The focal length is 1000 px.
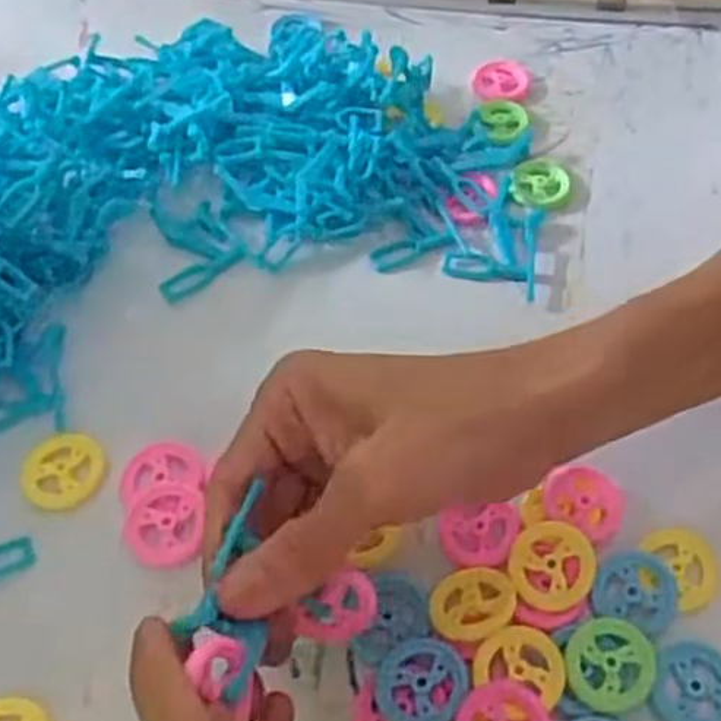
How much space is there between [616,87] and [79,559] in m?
0.34

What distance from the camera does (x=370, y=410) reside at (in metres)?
0.30

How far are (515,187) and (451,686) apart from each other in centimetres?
23.2

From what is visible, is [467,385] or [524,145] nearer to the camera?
[467,385]

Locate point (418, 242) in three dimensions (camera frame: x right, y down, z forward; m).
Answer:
(0.027, -0.054, 0.449)

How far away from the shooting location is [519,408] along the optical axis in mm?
305

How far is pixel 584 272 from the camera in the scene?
43.3 centimetres

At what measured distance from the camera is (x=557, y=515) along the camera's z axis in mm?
364

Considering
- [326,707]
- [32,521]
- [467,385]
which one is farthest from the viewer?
[32,521]

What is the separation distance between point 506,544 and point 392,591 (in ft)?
0.14

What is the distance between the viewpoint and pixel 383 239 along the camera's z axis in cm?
45.0

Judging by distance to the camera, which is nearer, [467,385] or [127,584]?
[467,385]

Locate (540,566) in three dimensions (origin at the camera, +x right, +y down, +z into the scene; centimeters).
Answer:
(6.3, 7.1, 34.9)

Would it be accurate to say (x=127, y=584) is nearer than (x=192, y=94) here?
Yes

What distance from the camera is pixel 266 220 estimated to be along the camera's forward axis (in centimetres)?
45.2

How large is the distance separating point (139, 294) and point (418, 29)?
0.731 feet

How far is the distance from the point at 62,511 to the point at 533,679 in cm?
18.1

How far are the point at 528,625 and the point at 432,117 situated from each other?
0.25 metres

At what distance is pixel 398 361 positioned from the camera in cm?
32.0

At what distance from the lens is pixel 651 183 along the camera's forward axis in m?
0.46

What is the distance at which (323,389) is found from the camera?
312 millimetres

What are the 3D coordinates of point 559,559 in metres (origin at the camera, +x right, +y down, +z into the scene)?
(0.070, 0.069, 0.349)

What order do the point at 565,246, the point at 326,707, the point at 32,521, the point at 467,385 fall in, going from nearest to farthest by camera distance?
1. the point at 467,385
2. the point at 326,707
3. the point at 32,521
4. the point at 565,246
